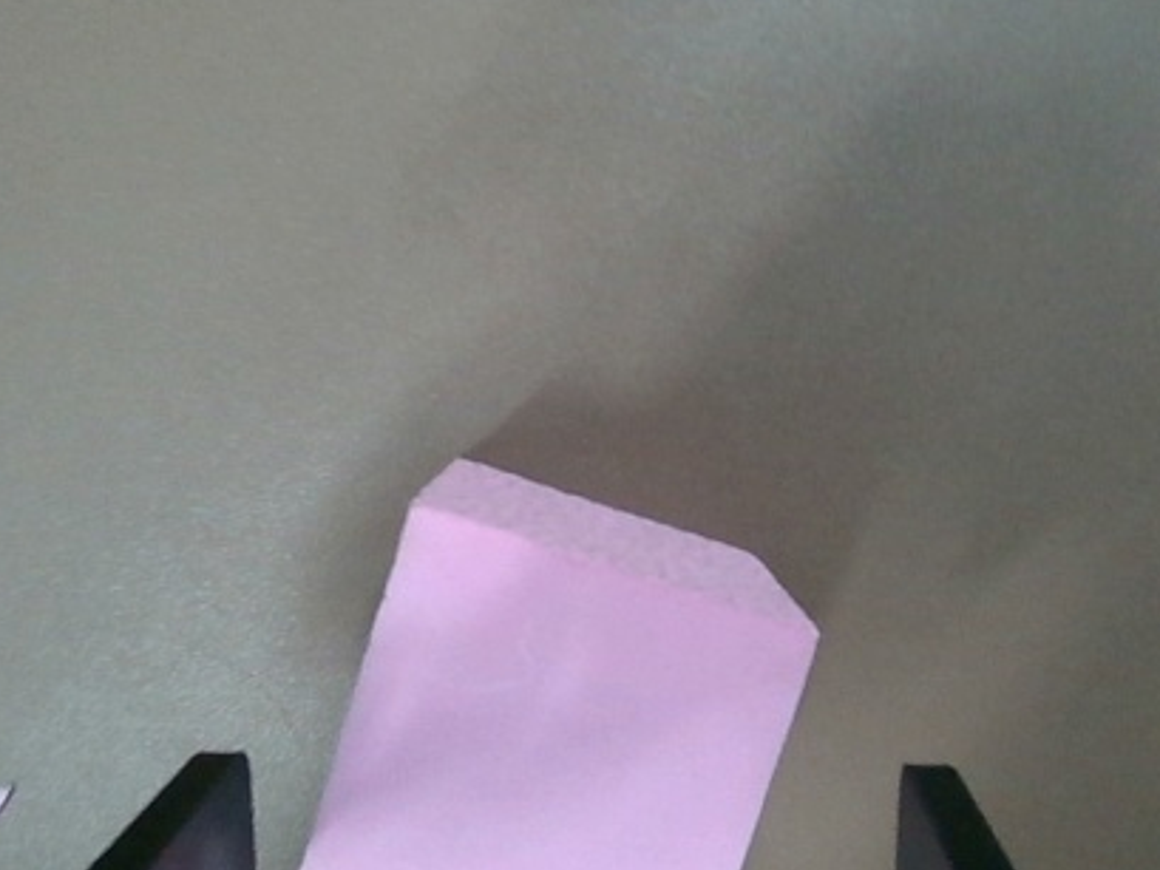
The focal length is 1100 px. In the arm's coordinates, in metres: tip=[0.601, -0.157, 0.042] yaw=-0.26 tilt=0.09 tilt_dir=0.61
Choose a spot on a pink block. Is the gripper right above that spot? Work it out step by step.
Pink block: pixel (582, 678)
Going straight down, the gripper lands at: (575, 821)
Offset right in the picture: about 0.002 m
Offset up in the picture: about 0.025 m
Picture right, in the arm's axes = (cos(yaw), sin(yaw)) = (cos(-0.26), sin(-0.26)) = (0.966, -0.257)
Picture up, in the arm's axes = (-sin(yaw), cos(yaw)) = (0.257, 0.966)
Move = offset right * picture right + offset up * picture up = 0.002 * (0.966, -0.257) + 0.025 * (0.257, 0.966) = (0.008, 0.024) m
New position = tip + move = (0.601, -0.157) + (0.008, 0.024) = (0.609, -0.133) m
Distance to move = sqrt(0.008^2 + 0.024^2) = 0.025 m
Lined up (within 0.02 m)? 0.025 >= 0.02, so no
